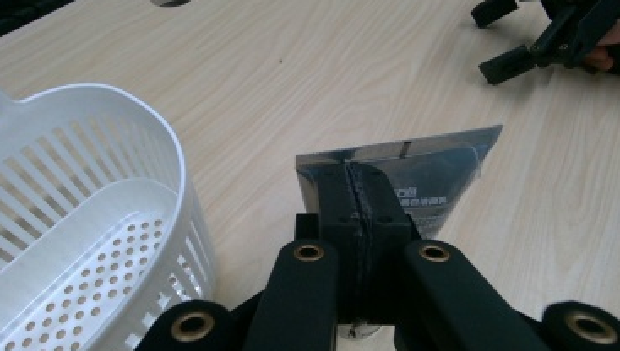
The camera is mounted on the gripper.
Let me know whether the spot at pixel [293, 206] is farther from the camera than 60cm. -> No
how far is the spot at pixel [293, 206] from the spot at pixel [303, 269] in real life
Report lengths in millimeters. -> Around 189mm
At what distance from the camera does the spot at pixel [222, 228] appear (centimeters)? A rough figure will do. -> Around 25cm
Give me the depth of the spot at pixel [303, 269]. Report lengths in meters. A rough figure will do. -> Around 0.07m
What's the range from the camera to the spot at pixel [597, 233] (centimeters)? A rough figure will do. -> Around 25cm
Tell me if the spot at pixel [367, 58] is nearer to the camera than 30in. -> Yes
